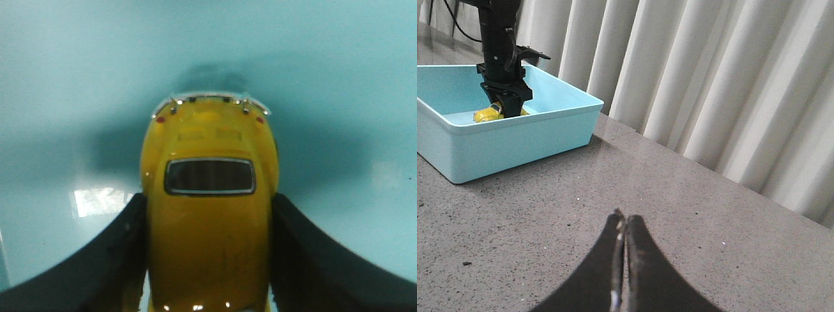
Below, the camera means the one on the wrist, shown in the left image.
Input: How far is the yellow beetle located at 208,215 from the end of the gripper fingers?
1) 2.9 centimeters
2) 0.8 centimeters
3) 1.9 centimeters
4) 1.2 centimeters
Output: 1
